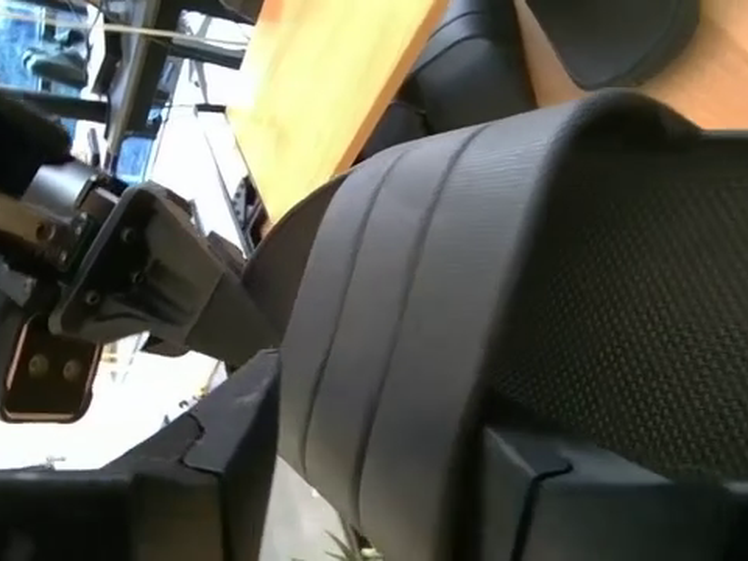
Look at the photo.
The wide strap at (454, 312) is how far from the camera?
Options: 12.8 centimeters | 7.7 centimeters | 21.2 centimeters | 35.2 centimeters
7.7 centimeters

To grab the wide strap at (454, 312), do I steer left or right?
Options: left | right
right

